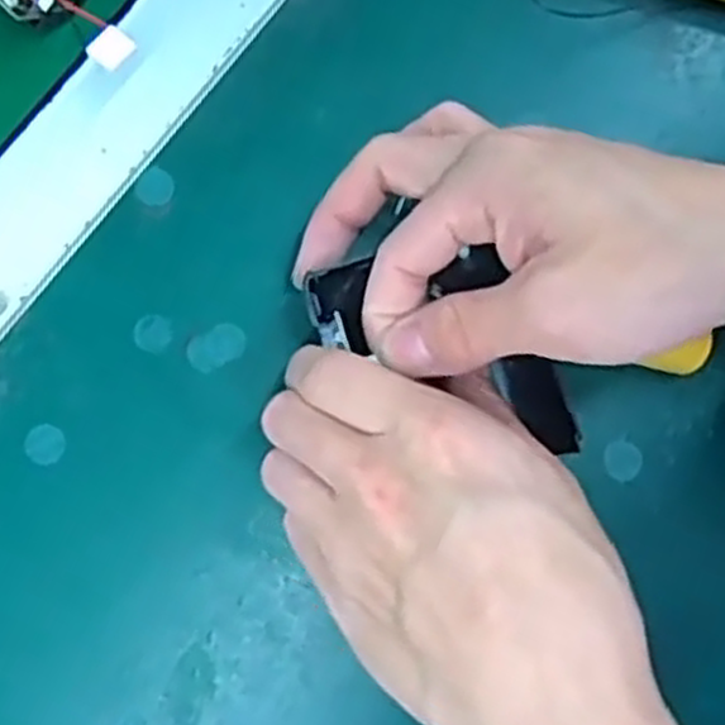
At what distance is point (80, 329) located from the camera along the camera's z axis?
325 millimetres

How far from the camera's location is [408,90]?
36.3 centimetres

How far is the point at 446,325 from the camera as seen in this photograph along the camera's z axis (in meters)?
0.272

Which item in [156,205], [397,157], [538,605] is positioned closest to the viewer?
[538,605]

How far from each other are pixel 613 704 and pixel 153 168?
0.719 ft

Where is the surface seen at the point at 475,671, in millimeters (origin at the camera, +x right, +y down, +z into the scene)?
(27, 75, 244)

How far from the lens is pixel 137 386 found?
1.060ft

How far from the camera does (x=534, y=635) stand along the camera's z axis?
24.2 centimetres

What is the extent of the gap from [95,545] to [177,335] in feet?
0.243

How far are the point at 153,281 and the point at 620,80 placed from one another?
7.24 inches

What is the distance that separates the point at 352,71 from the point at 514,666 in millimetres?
221

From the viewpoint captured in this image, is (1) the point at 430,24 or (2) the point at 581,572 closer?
(2) the point at 581,572

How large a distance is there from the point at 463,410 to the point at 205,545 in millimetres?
105

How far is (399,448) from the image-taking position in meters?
0.266

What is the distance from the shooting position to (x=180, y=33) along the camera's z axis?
13.29 inches

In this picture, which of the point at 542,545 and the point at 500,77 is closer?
the point at 542,545

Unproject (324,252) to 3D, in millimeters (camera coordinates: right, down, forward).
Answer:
(-12, -36, 311)

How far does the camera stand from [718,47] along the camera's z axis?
35.3cm

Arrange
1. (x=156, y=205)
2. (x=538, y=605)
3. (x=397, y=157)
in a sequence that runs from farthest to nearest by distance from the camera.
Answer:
(x=156, y=205)
(x=397, y=157)
(x=538, y=605)

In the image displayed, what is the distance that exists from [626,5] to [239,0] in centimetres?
14.0

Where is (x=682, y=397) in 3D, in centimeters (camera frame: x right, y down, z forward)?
(10.6, 1.1, 33.5)

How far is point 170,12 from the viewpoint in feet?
1.112

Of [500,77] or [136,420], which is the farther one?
[500,77]
